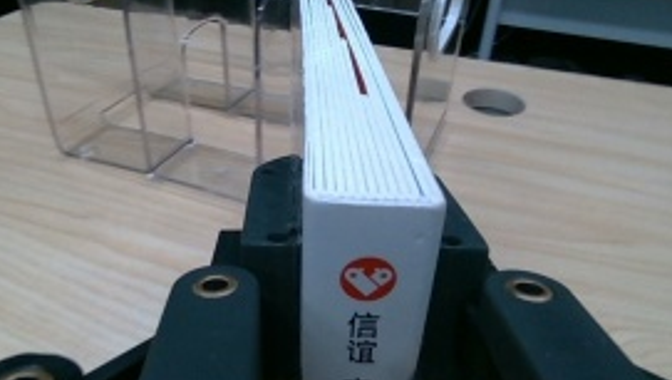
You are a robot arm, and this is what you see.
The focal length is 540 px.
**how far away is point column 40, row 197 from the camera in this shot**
12.8 inches

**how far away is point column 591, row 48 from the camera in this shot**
75.3 inches

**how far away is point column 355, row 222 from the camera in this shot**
2.7 inches

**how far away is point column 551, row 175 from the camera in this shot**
14.4 inches

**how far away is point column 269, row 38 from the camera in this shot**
10.7 inches

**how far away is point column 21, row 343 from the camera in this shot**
9.3 inches

